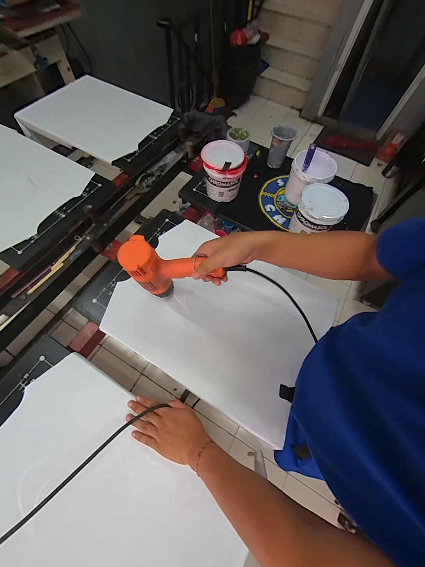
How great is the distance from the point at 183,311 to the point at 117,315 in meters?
0.169

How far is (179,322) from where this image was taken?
0.563m

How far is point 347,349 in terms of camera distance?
33.6 centimetres

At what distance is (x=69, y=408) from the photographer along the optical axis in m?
0.470

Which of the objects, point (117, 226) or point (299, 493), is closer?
point (299, 493)

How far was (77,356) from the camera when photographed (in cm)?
51.7

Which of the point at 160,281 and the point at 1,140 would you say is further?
the point at 1,140

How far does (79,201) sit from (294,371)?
0.824 m

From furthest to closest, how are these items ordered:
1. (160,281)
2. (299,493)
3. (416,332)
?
(299,493)
(160,281)
(416,332)

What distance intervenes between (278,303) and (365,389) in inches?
13.29

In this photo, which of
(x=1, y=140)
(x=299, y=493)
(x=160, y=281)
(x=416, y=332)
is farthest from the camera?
(x=1, y=140)

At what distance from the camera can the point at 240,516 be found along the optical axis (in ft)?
0.875

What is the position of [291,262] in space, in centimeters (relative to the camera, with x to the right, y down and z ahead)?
(14.7, -3.9, 40.7)

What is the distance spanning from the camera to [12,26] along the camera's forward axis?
127.3cm

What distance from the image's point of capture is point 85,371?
500mm

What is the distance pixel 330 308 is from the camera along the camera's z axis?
0.588 metres

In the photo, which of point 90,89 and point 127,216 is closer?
point 127,216

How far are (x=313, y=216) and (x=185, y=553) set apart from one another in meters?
0.773

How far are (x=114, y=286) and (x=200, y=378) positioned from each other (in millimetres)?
330

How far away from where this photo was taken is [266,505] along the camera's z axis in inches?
10.26

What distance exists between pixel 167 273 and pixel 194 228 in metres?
0.305

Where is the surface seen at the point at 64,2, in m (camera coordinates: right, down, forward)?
(-0.844, -1.607, 1.250)

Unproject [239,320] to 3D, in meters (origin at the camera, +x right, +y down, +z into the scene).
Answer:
(0.072, 0.098, 0.577)
